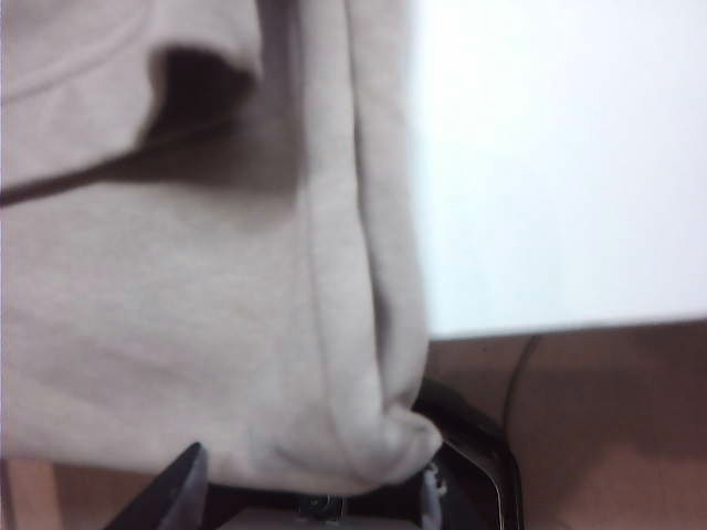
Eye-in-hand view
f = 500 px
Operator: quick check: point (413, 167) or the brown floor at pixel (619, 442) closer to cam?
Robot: Comparing point (413, 167) and the brown floor at pixel (619, 442), the smaller distance from the camera belongs to point (413, 167).
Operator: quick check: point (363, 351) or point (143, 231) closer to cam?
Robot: Comparing point (363, 351) and point (143, 231), the smaller distance from the camera belongs to point (363, 351).
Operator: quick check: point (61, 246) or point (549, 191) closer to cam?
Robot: Comparing point (61, 246) and point (549, 191), the smaller distance from the camera belongs to point (549, 191).
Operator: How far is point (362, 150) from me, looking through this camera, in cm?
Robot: The image puts point (362, 150) at a depth of 9.6 cm.
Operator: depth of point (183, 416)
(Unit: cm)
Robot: Relative to the camera, point (183, 416) sits at a depth of 11.2 cm.
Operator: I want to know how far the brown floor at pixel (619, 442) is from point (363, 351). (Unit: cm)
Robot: The Euclidean distance from the brown floor at pixel (619, 442) to point (363, 351) measures 91.9 cm.
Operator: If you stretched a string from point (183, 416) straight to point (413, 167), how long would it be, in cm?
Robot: The Euclidean distance from point (183, 416) to point (413, 167) measures 7.4 cm.
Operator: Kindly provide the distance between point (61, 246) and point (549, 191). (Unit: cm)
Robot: The direct distance between point (61, 246) and point (549, 191) works out to 11.3 cm.
